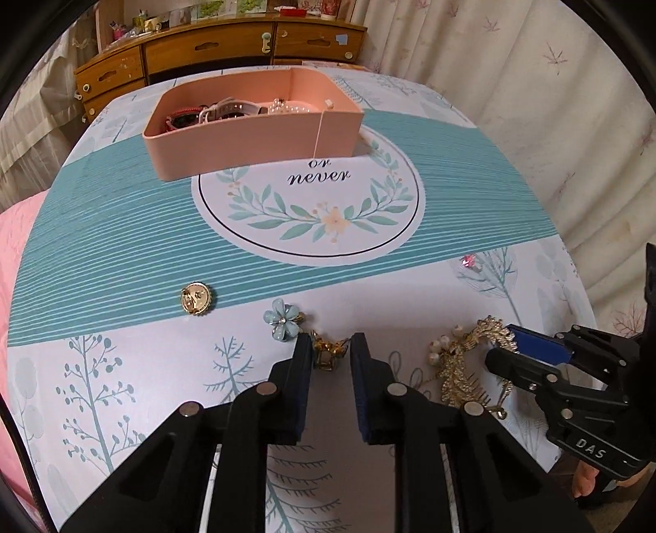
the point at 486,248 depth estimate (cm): 19.4
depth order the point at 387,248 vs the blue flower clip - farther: point at 387,248
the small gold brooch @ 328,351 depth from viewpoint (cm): 12.7
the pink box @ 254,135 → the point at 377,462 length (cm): 23.0
